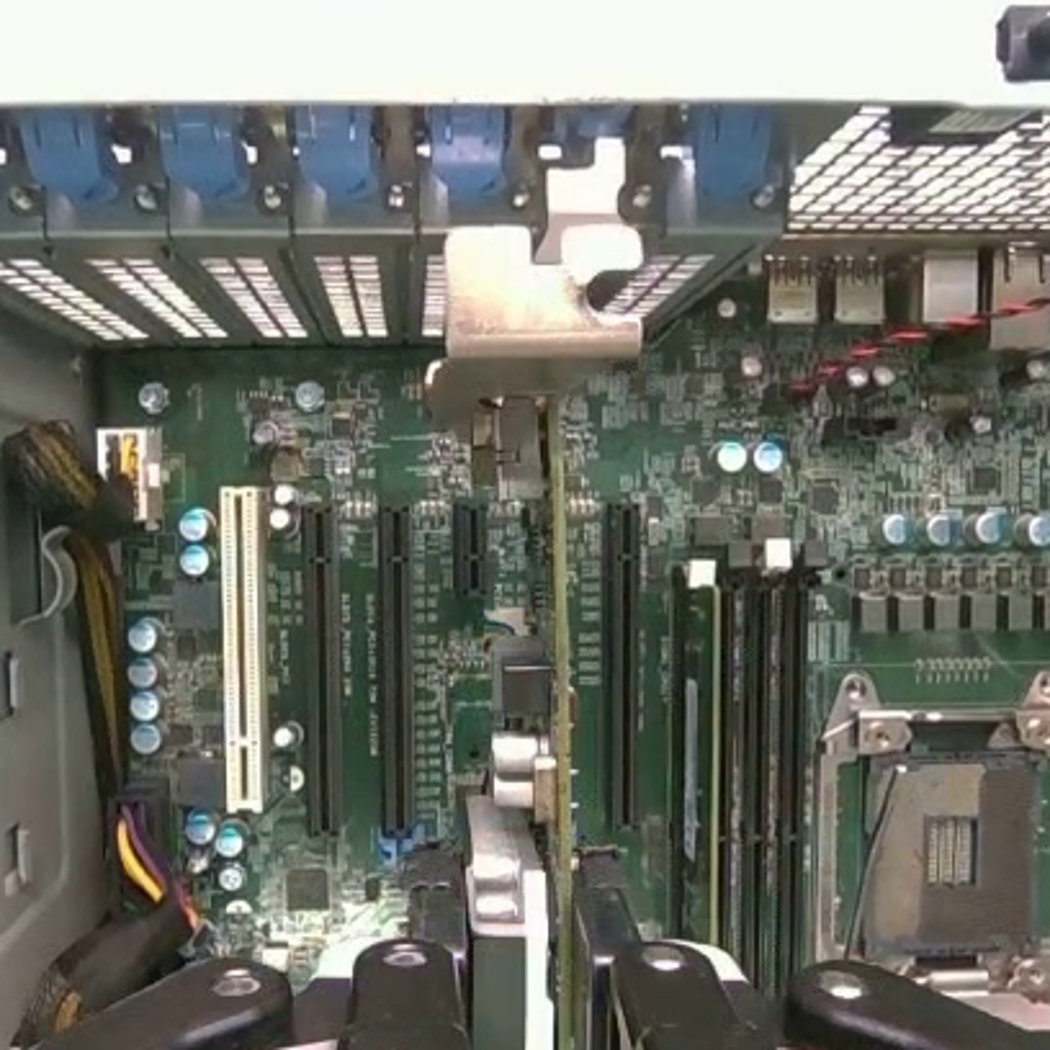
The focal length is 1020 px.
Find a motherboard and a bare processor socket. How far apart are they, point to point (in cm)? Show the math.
Motherboard: pixel (865, 515), depth ≈ 28.1 cm
Bare processor socket: pixel (956, 847), depth ≈ 28.5 cm
Difference in the image plane ≈ 9.8 cm
Depth difference = 28.5 − 28.1 = 0.4 cm
Total distance = √(difference in the image plane² + depth difference²) = √(9.8² + 0.4²) = 9.8 cm
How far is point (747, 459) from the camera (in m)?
0.278
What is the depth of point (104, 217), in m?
0.164
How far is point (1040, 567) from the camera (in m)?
0.283
